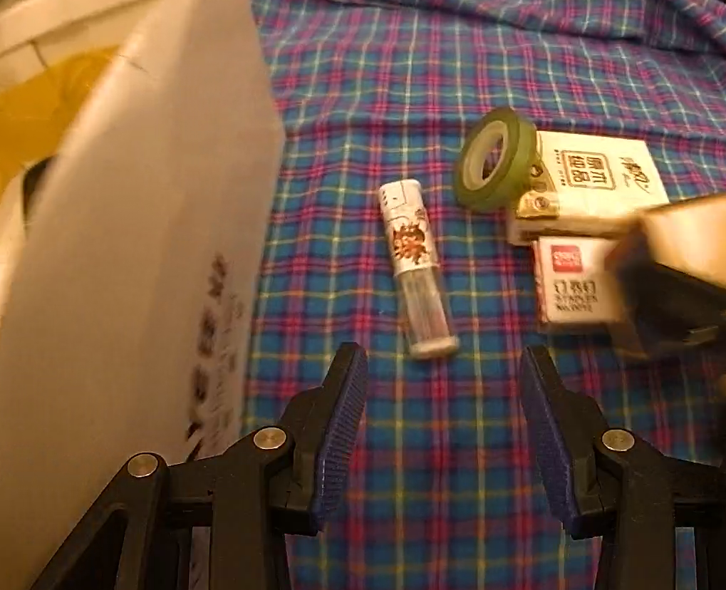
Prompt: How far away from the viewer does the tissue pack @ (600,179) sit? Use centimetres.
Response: ~16.1 cm

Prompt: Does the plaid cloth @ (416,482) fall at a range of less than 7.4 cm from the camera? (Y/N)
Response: N

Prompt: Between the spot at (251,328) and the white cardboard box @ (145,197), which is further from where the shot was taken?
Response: The spot at (251,328)

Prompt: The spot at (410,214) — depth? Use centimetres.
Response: ~18.3 cm

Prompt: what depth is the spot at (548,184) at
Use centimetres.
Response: ~16.3 cm

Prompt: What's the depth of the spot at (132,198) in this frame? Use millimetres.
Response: ~95 mm

